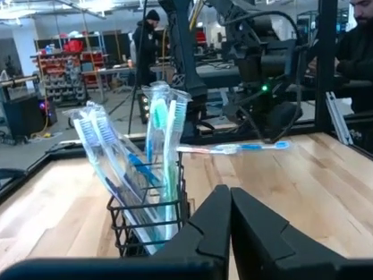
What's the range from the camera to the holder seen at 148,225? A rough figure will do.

315mm

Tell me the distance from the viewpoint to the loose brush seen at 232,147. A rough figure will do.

717mm

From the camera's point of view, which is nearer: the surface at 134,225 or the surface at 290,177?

the surface at 134,225

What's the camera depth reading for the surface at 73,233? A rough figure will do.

443mm

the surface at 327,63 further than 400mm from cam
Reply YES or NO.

YES

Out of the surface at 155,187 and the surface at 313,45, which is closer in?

the surface at 155,187

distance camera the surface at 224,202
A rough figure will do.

88mm

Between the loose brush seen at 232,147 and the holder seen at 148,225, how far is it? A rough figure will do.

437mm

